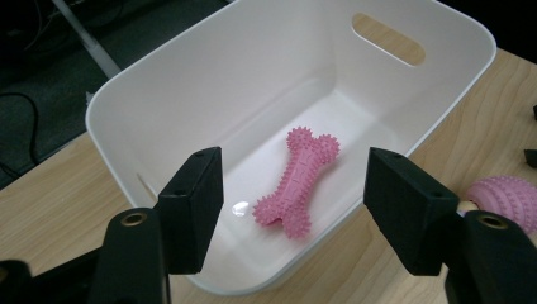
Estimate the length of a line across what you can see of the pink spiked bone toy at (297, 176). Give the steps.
Real span ≈ 9.2 cm
Opposite edges: (281, 220), (312, 137)
Span in pixels = √((312 − 281)² + (220 − 137)²) = 89 px
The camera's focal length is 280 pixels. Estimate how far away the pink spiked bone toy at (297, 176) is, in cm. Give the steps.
Depth = focal length × real span / span in pixels = 280 × 9.2 / 89 = 28.9 cm
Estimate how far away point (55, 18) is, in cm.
153.6
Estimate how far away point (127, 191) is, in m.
0.150
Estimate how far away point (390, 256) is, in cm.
26.5
